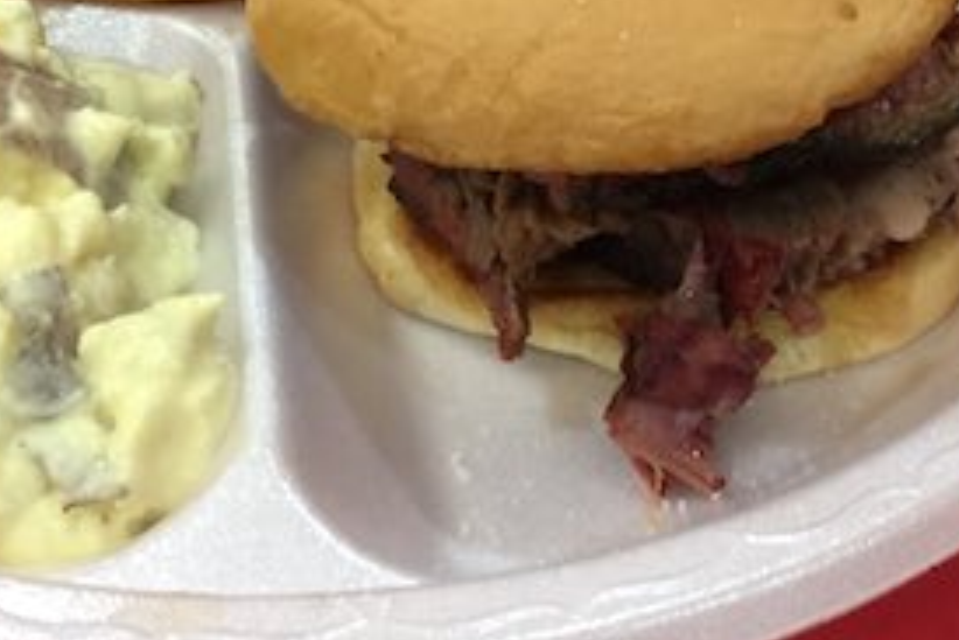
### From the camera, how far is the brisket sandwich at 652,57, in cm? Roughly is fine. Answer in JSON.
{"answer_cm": 35}

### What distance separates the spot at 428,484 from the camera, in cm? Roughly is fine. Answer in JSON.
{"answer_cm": 38}

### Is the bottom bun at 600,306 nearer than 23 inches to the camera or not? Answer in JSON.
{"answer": true}

